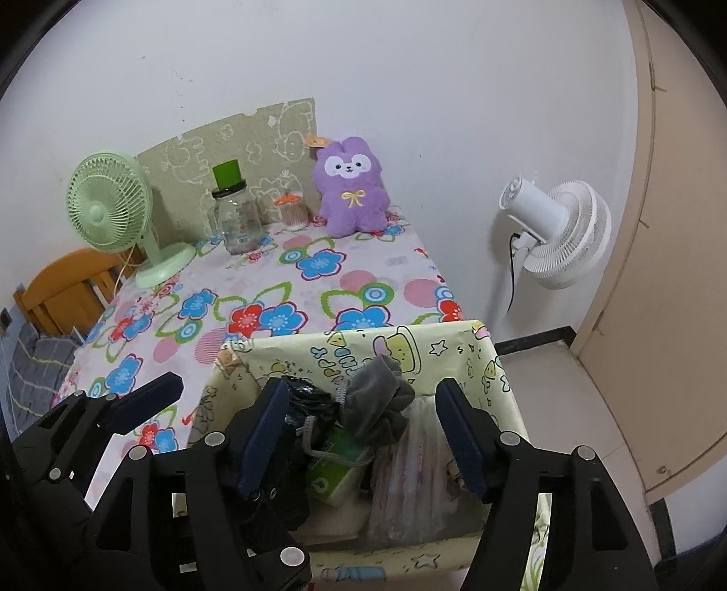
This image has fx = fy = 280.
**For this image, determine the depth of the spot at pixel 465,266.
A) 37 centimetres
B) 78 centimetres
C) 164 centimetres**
B) 78 centimetres

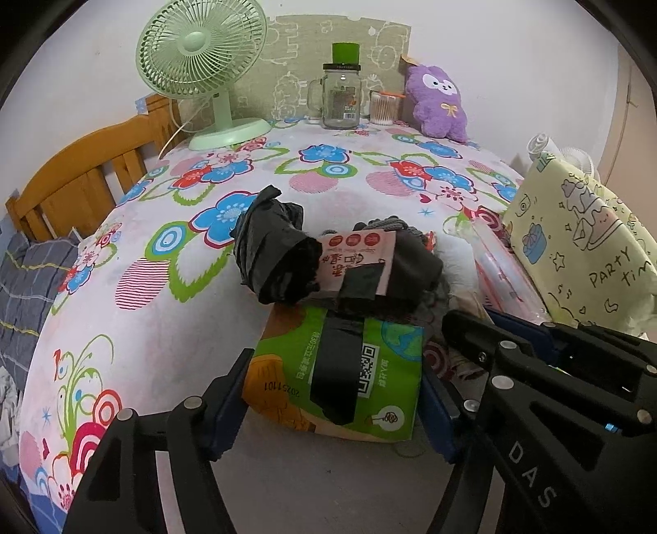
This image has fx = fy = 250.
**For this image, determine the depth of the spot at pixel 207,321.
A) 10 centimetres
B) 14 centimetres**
B) 14 centimetres

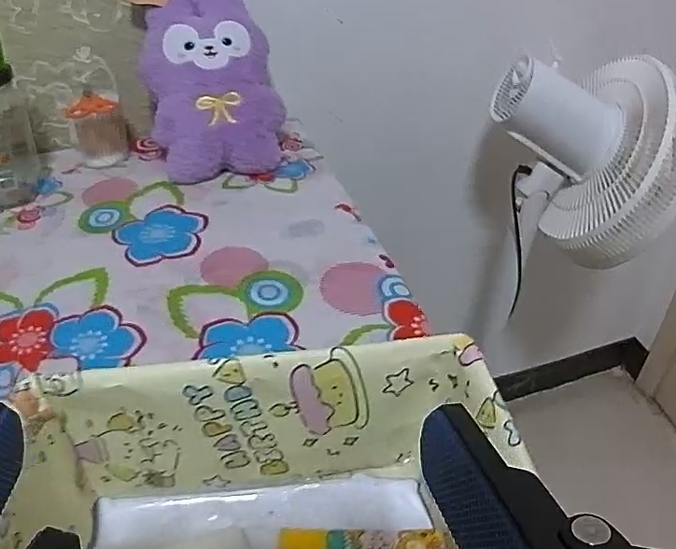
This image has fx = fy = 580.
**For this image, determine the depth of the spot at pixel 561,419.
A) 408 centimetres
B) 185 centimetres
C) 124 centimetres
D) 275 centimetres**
C) 124 centimetres

